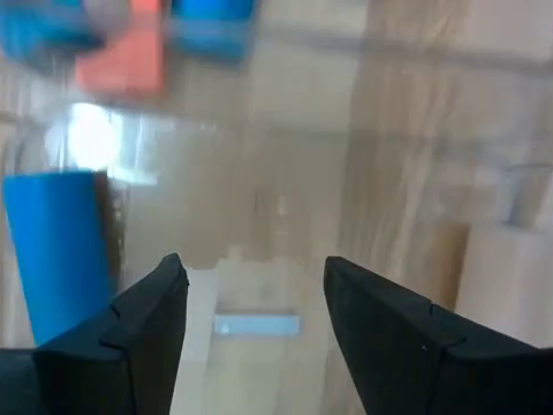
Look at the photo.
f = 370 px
- To get my fingers lined up with the blue cylinder near (50, 200), which way and how far do I move sideways?
- 7.1 centimetres left.
- After going 7 centimetres forward, am I still short of the blue cylinder near (50, 200)? (yes/no)
- No.
- State the up/down offset of the blue cylinder near (50, 200) from the gripper's pointing line in the end effector's frame.
- 1.4 centimetres up.
